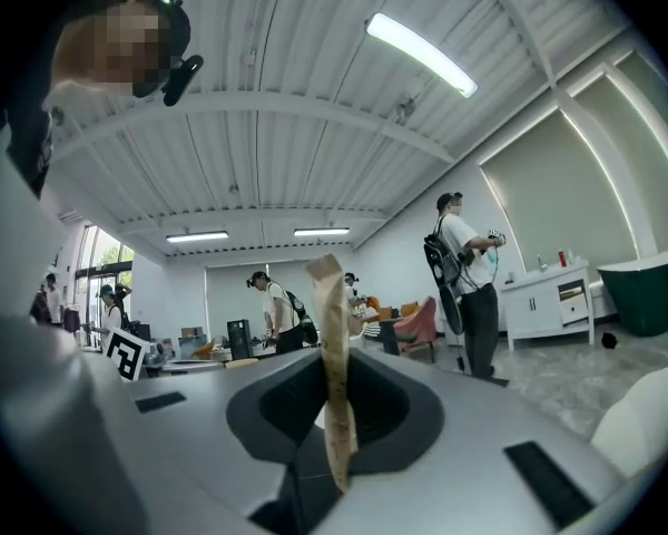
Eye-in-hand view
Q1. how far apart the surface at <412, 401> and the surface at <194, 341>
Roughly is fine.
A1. 4.7 metres

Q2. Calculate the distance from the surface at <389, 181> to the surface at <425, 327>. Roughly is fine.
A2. 2.5 metres

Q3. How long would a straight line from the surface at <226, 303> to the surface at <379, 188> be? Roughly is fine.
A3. 4.6 metres

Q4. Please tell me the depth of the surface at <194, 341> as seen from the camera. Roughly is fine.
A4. 3.0 metres

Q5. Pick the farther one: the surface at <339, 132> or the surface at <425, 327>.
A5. The surface at <425, 327>

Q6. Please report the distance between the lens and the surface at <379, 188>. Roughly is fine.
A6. 2.9 metres

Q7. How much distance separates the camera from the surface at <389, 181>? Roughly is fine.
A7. 2.7 metres

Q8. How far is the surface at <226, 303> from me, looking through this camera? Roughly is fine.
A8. 4.1 metres

